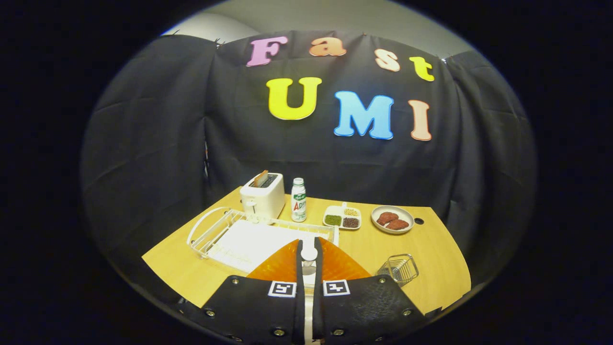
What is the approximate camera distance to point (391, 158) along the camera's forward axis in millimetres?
837

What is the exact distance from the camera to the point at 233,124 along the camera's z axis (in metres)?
0.869

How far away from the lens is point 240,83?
2.594 ft

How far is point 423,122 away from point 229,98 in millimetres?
1288

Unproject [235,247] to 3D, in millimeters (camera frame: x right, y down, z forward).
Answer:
(-238, 254, 416)

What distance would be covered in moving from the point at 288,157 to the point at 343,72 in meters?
0.720

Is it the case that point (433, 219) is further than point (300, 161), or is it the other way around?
point (300, 161)

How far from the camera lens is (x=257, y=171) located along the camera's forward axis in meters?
0.940

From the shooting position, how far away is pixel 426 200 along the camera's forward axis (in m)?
0.857

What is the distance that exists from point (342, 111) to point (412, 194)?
0.739 metres

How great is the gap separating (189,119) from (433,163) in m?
1.599

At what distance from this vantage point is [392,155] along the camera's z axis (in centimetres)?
83.2

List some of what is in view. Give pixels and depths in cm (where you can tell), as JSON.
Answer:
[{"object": "wire basket", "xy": [399, 268]}, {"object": "white toaster", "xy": [263, 196], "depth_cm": 49.6}, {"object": "white dish rack", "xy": [210, 230], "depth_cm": 39.7}, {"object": "orange plate", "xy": [280, 267]}, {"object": "white bottle", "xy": [299, 201], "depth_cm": 54.0}, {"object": "white spoon", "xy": [309, 255]}]

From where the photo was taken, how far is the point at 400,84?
0.708 m

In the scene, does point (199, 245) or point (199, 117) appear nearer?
point (199, 245)

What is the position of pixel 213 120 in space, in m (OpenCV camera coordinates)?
(-0.669, -0.460, 0.871)

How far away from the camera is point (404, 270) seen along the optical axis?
27.7 cm

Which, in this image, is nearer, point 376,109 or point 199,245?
point 199,245
